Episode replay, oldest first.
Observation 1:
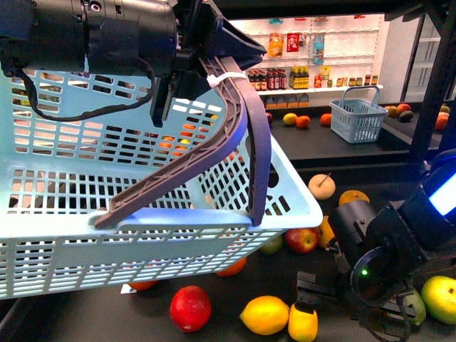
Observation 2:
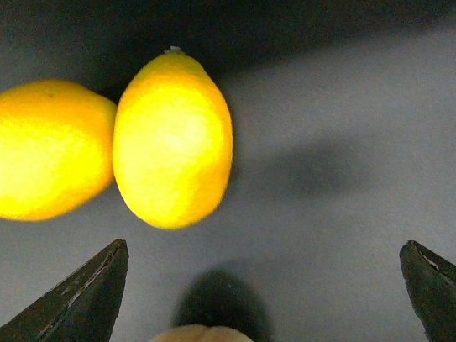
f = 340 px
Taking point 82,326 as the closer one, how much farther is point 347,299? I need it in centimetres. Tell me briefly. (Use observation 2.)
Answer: Point 347,299 sits deeper in the scene than point 82,326, by 10.8 centimetres.
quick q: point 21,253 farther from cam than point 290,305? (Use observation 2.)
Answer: Yes.
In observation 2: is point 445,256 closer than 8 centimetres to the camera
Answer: No.
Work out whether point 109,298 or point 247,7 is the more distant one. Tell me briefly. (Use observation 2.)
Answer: Between point 247,7 and point 109,298, the one that lies farther from the camera is point 247,7.
